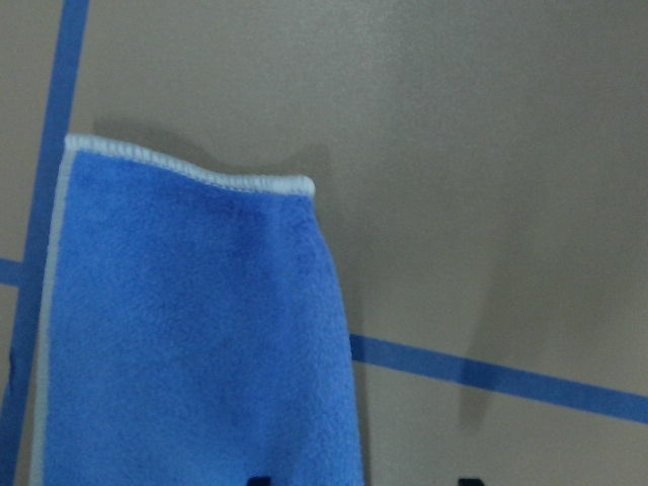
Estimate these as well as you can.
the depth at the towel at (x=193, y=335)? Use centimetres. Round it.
17 cm.
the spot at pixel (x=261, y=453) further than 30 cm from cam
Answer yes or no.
no
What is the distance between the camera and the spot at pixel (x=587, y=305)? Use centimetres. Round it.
Approximately 17 cm.
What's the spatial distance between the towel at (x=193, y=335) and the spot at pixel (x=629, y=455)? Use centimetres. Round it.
Just about 17 cm.
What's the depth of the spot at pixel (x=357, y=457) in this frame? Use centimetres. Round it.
About 16 cm from the camera.
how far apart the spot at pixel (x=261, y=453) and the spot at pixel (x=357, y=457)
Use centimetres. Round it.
Around 3 cm.
